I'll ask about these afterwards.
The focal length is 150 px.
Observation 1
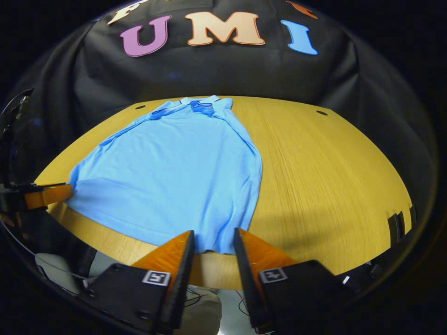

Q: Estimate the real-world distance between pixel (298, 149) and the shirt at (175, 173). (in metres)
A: Approx. 0.245 meters.
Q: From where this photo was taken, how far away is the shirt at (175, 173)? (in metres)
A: Approx. 0.227 meters.
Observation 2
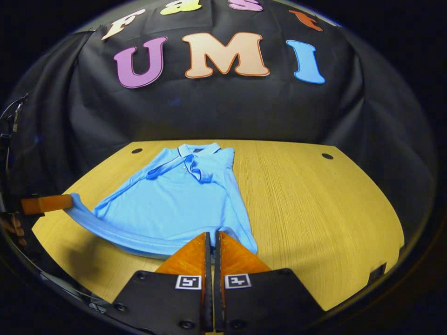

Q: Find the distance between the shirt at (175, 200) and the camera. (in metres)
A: Approx. 0.321 meters.
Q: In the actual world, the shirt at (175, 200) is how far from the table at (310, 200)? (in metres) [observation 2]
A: Approx. 0.323 meters.
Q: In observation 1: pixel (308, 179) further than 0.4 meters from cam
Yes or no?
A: No.
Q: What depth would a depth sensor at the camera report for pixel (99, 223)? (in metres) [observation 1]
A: Approx. 0.143 meters.
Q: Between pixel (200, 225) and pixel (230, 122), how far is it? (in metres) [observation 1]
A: Approx. 0.292 meters.
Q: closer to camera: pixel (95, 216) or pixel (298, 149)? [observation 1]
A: Pixel (95, 216).
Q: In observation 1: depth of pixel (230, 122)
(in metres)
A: Approx. 0.360 meters.
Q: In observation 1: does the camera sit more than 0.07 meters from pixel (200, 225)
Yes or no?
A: Yes.
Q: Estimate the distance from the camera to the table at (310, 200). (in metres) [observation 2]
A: Approx. 0.309 meters.
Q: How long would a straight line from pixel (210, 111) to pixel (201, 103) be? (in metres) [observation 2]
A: Approx. 0.057 meters.
